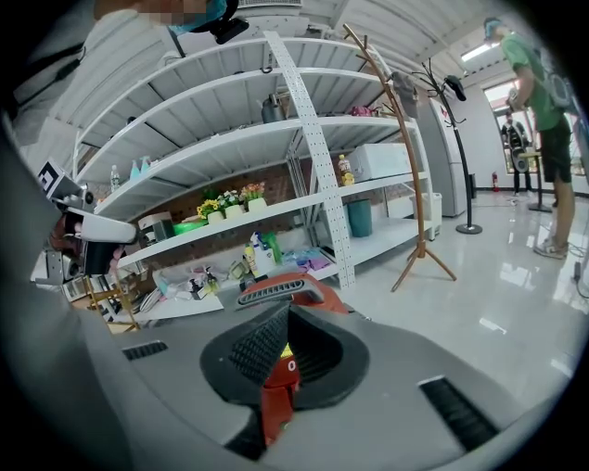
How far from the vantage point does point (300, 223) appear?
1411 millimetres

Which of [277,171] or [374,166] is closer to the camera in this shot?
[374,166]

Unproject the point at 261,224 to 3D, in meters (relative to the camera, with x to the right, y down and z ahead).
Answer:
(-0.327, -0.105, 1.347)

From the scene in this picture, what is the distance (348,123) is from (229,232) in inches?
51.56

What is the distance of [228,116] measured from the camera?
0.864 meters

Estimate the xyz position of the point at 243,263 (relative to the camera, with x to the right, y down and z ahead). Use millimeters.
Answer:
(-362, 201, 952)

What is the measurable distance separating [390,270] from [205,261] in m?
1.637

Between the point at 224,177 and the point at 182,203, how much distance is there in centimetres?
51.7

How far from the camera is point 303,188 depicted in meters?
1.265

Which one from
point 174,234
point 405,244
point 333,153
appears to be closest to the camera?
point 174,234

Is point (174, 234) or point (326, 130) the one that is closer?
point (174, 234)

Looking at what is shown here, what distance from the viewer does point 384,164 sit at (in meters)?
0.846

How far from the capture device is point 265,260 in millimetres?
901

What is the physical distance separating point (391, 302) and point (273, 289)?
71.9 cm

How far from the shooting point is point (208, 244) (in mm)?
1279

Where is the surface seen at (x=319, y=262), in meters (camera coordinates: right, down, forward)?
(0.154, 0.169, 0.847)

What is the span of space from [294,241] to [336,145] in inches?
39.96

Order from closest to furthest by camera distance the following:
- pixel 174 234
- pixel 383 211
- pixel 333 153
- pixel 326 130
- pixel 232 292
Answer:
pixel 232 292 → pixel 174 234 → pixel 326 130 → pixel 333 153 → pixel 383 211

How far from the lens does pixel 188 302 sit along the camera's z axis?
73.6 centimetres

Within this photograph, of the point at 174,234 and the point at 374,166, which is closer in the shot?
the point at 174,234

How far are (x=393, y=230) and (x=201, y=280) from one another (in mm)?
1563

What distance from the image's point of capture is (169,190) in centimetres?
90.6

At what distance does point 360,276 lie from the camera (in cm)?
92.3
